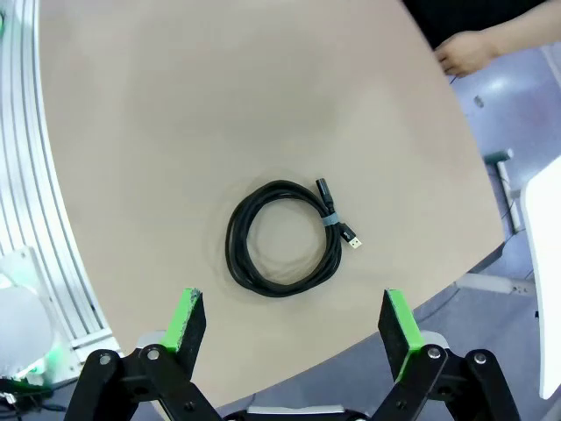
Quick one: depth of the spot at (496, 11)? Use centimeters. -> 41.1 centimetres
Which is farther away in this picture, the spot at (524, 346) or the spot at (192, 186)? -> the spot at (524, 346)
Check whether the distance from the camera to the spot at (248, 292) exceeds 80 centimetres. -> nope
